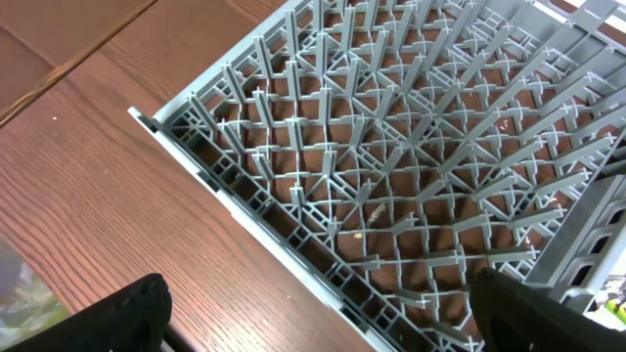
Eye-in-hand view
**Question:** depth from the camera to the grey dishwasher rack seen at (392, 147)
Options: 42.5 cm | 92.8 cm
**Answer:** 42.5 cm

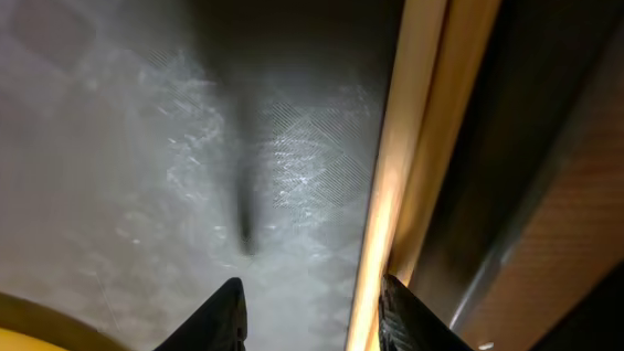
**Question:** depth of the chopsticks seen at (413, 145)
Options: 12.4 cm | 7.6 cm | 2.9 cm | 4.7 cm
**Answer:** 7.6 cm

